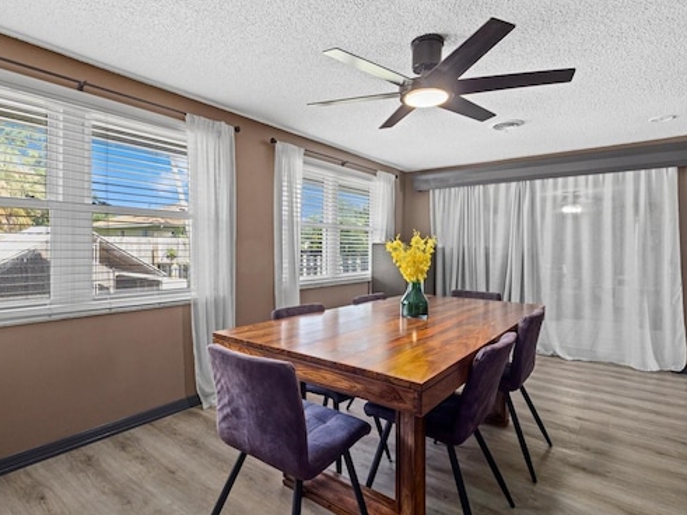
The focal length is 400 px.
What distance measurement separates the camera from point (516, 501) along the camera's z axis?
6.49ft

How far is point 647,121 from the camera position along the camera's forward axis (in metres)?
3.60

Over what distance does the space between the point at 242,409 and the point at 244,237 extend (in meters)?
2.16

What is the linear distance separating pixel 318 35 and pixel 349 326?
1573mm

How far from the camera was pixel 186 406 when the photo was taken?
295 centimetres

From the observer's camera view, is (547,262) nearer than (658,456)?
No

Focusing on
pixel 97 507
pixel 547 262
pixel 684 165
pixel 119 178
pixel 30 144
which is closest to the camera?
pixel 97 507

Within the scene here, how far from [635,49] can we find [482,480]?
2.53 meters

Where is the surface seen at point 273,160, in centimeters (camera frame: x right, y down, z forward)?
(-66, -90, 365)

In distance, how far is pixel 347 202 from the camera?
15.8ft

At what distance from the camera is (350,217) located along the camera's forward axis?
4869mm

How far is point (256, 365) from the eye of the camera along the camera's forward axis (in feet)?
4.25

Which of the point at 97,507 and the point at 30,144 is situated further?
the point at 30,144

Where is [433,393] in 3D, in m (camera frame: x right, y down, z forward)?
(0.30, 0.46, 1.37)

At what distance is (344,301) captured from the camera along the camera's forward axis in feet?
15.4

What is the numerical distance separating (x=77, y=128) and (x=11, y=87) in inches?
14.3

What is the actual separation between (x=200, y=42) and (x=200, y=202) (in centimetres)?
114

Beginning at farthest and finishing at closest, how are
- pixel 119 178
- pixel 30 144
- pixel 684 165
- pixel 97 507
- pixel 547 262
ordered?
pixel 547 262, pixel 684 165, pixel 119 178, pixel 30 144, pixel 97 507

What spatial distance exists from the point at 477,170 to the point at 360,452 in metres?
3.82

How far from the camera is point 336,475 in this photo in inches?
77.3

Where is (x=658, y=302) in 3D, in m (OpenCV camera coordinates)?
(3.17, 0.46, 4.19)

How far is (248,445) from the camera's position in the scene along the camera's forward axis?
4.75 feet

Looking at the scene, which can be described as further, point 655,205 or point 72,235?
point 655,205
